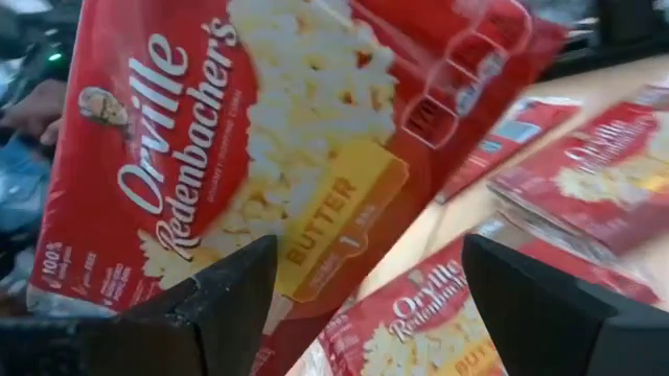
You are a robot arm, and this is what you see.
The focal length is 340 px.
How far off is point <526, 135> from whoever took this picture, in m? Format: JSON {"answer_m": 0.313}
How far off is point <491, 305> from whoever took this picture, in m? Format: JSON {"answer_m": 0.089}
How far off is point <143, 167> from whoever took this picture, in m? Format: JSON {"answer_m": 0.102}
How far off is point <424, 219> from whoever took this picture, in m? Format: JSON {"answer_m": 0.294}
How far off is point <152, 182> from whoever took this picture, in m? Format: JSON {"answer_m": 0.104}
